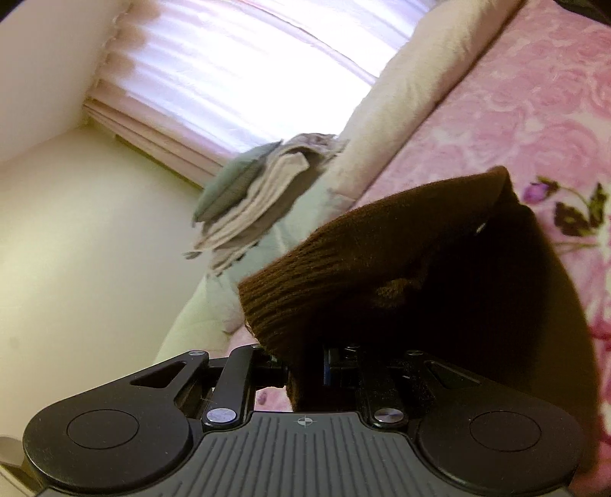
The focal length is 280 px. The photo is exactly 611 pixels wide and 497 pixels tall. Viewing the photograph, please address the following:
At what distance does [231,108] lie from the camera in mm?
1678

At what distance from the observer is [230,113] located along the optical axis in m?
1.702

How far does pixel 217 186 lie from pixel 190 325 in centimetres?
67.4

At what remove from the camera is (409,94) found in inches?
24.19

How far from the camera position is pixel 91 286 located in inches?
49.74

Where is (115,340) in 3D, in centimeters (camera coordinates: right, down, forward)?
(-98.4, 40.8, 120.0)

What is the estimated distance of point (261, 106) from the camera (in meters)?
1.665

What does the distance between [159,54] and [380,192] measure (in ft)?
6.317

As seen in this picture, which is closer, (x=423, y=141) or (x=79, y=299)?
(x=423, y=141)

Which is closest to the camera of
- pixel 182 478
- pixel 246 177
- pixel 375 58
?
pixel 182 478

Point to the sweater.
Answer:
(401, 260)

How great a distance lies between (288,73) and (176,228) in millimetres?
1283

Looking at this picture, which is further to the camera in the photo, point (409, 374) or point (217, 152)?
point (217, 152)

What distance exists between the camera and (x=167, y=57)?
4.638 feet

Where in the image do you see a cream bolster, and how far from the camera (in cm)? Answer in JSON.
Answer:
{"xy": [412, 84], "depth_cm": 60.5}

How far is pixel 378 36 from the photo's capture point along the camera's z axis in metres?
1.297

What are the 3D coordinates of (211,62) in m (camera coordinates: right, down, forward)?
(-0.609, -1.329, 1.459)

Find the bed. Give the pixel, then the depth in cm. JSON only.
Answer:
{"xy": [516, 115], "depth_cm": 29.2}

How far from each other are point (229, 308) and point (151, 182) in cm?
137.8

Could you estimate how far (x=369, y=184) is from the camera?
0.734 meters
